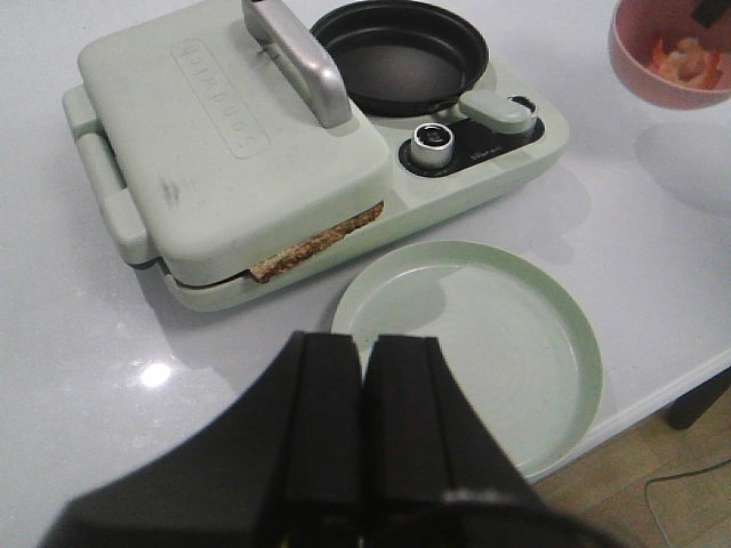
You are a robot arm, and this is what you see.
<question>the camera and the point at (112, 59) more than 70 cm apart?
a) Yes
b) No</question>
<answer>b</answer>
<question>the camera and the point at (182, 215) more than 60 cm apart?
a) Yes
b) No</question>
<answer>b</answer>
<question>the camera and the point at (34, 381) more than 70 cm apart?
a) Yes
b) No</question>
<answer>b</answer>
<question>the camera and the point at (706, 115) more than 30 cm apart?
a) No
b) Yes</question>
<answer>b</answer>
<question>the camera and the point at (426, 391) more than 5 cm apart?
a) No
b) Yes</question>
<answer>b</answer>
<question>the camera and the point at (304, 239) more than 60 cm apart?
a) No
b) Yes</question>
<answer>a</answer>
